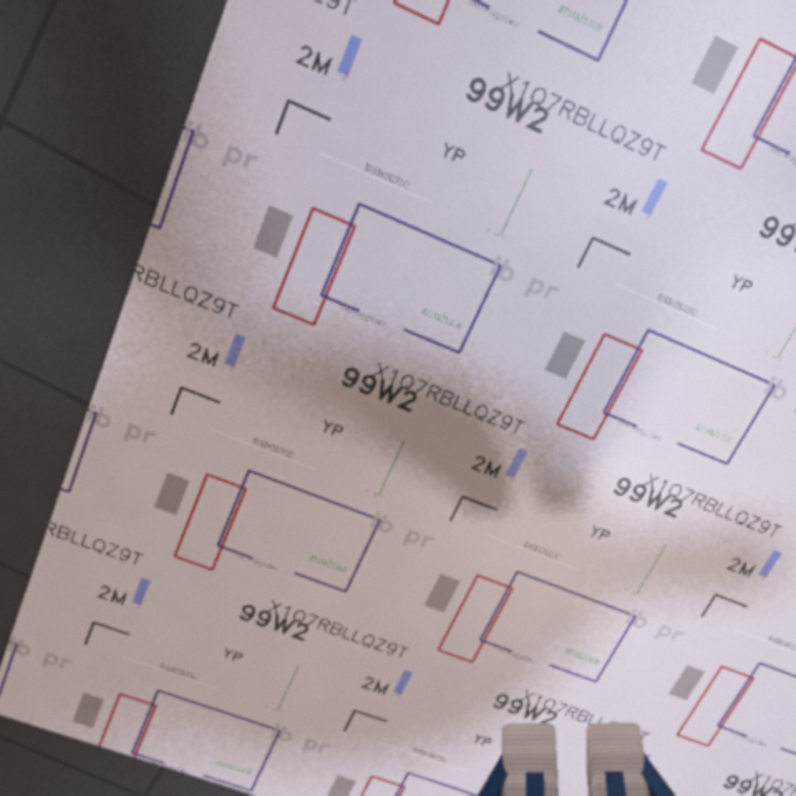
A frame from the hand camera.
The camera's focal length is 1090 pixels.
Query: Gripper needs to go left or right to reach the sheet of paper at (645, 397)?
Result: right
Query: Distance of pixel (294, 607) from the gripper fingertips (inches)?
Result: 2.6
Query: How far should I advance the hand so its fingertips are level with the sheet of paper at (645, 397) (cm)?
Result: 4.4
